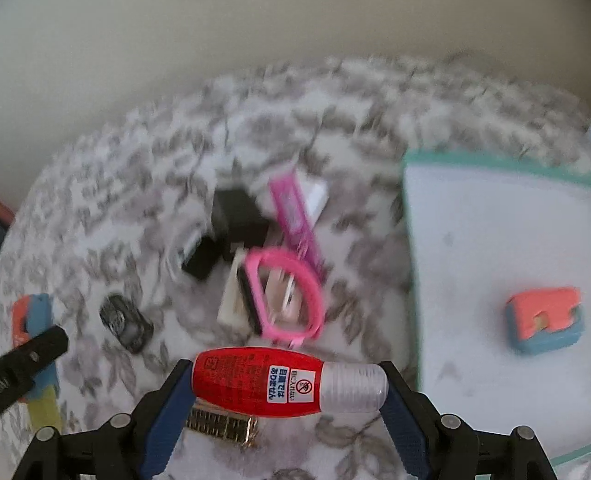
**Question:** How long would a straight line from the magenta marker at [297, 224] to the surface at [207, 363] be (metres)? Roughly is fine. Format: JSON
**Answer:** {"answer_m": 0.12}

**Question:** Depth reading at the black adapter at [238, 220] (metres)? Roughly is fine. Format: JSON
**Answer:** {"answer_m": 0.20}

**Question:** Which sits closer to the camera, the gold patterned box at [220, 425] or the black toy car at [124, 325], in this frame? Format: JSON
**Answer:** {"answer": "gold patterned box"}

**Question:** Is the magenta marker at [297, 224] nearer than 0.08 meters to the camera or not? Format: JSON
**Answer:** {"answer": false}

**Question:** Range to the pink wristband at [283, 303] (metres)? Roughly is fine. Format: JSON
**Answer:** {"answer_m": 0.17}

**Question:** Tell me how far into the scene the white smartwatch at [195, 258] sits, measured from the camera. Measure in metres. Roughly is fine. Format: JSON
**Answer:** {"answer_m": 0.21}

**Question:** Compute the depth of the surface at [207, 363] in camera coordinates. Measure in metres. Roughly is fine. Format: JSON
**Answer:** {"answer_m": 0.10}

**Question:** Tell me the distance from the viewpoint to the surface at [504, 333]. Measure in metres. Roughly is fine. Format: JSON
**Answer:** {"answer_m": 0.15}

